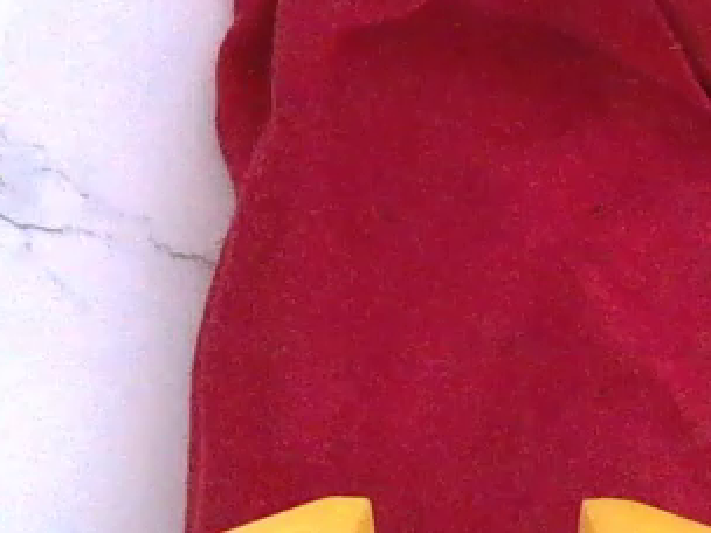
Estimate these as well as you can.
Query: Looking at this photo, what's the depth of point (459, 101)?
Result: 17.9 cm
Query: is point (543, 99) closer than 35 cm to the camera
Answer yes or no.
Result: Yes
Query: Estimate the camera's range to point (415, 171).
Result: 17.6 cm
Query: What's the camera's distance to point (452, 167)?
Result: 17.9 cm
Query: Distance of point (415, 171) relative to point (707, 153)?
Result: 7.5 cm
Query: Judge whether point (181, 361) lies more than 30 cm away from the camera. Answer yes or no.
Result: No
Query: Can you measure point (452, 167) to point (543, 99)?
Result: 2.6 cm
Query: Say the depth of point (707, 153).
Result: 20.4 cm
